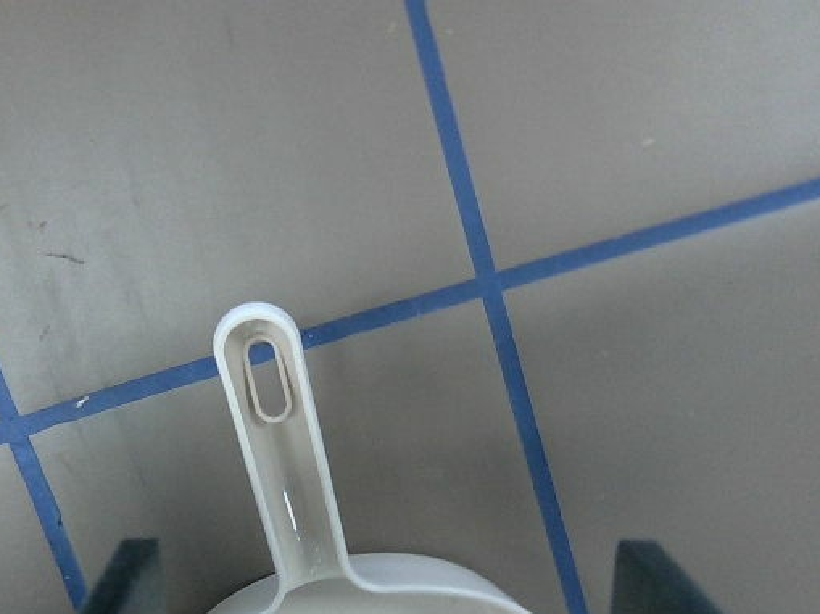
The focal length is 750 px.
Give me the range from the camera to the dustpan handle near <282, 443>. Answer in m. Roughly 0.358 m.
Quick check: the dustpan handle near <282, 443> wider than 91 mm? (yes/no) no
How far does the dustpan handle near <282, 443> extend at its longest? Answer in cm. I'd say 13.7 cm.
